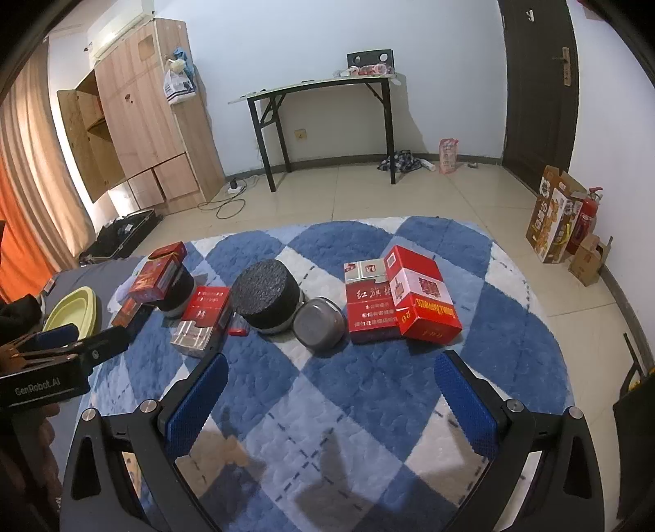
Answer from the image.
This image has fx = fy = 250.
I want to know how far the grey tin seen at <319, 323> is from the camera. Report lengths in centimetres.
Around 23.8 centimetres.
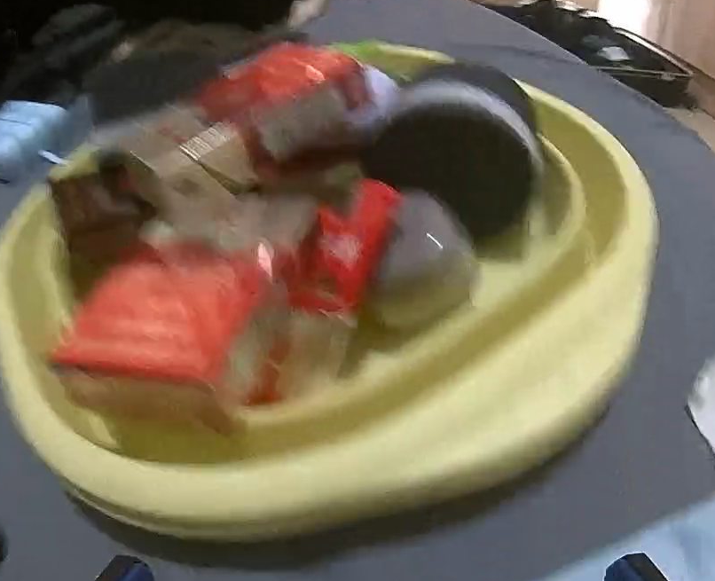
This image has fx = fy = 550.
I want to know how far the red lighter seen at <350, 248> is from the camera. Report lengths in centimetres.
Around 19.8 centimetres.
